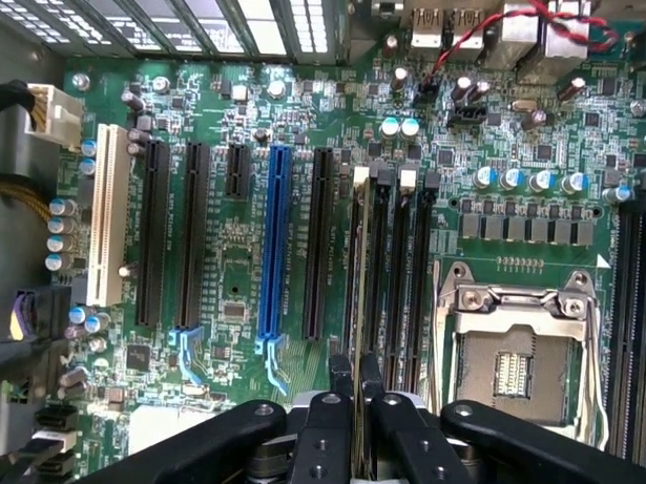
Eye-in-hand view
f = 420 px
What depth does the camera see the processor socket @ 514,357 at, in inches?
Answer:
7.6 inches
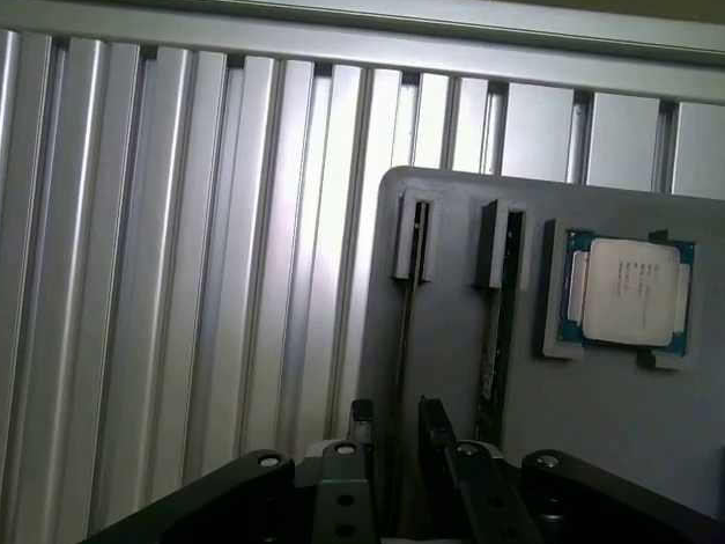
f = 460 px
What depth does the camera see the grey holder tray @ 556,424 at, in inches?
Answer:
7.7 inches
